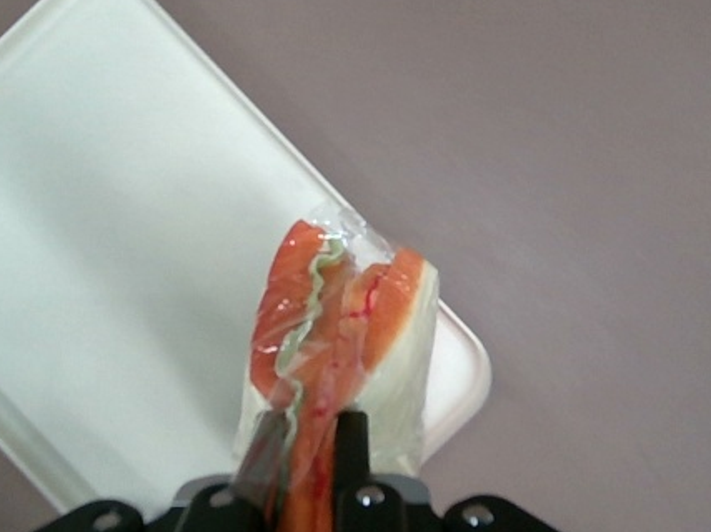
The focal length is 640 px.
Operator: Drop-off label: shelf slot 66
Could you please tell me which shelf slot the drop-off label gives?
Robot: Shelf slot 66
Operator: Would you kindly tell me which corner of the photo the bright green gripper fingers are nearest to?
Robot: The gripper fingers are black, at the bottom edge.
Operator: Please tell me the depth of the sandwich at [335, 353] as seen from the camera. In centimetres, please. Format: JSON
Robot: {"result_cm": 16.9}
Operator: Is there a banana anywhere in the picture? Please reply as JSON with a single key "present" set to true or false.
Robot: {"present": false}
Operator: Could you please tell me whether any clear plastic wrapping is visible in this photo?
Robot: Yes, there is clear plastic wrapping in view.
